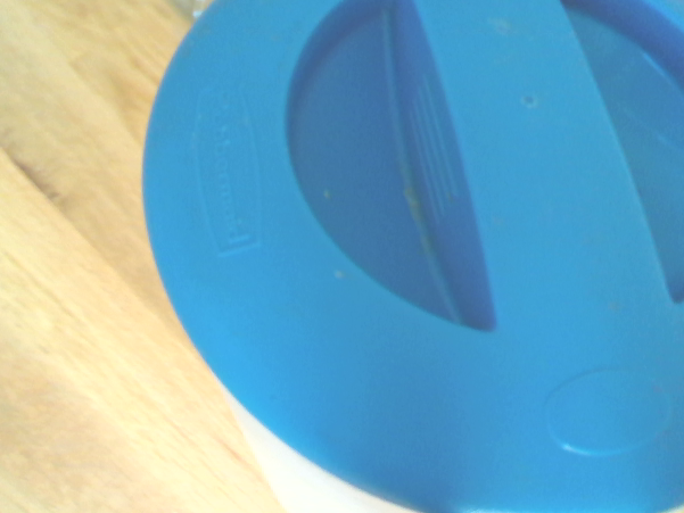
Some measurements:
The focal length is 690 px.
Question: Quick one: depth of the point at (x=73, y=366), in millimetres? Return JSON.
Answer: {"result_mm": 341}

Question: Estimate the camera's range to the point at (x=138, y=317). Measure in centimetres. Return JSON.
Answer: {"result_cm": 34.7}

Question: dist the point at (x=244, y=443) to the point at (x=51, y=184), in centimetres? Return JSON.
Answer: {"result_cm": 16.2}

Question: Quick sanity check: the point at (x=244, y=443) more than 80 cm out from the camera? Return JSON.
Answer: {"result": false}

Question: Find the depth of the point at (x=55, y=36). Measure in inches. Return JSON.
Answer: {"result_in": 12.9}

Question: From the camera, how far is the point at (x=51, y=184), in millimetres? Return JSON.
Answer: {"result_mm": 333}

